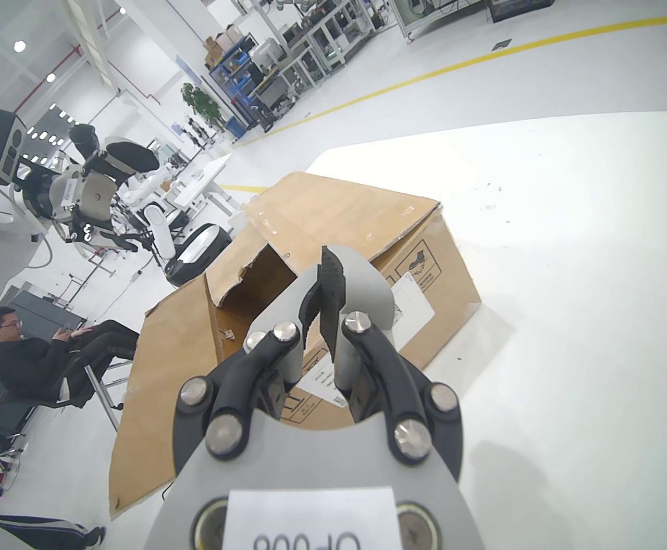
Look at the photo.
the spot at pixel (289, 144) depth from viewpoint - 11 feet.
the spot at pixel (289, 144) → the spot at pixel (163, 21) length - 10 feet.
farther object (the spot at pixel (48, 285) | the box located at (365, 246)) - The spot at pixel (48, 285).
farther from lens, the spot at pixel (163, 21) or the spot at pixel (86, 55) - The spot at pixel (86, 55).
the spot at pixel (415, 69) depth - 7 feet.
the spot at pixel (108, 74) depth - 15 feet.
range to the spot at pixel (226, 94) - 14 feet.
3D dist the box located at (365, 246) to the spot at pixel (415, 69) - 9 feet.
